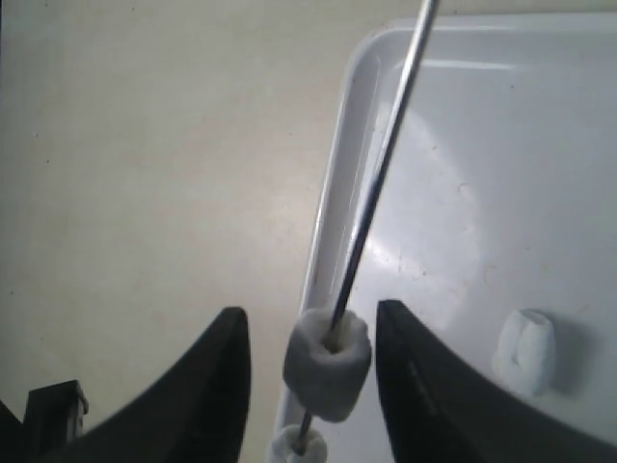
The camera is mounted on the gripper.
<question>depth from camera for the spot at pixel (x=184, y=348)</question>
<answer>Depth: 37.0 cm.</answer>
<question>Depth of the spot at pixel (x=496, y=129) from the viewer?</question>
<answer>About 20.0 cm from the camera.</answer>
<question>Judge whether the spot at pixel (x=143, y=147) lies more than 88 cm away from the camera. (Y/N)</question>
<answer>N</answer>
